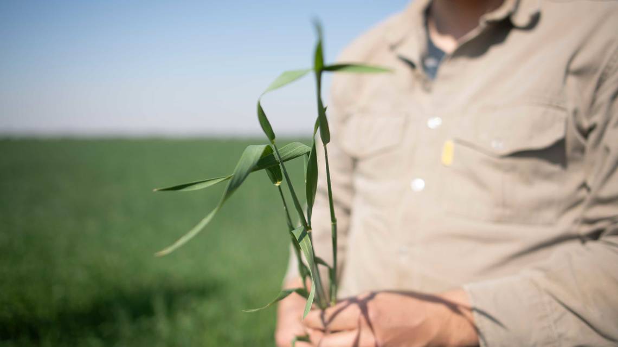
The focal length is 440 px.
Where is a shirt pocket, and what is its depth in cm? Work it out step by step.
Pixel: (507, 165)
Endpoints: (449, 213), (565, 115)
Apparent span = sqrt((565 - 449)^2 + (213 - 115)^2) = 152 px
Actual span: about 19.6 cm
Distance from the camera = focal length * actual span / apparent span = 440 * 19.6 / 152 = 56.7 cm
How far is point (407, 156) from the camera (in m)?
0.650
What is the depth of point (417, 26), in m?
0.711
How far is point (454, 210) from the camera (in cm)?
58.9
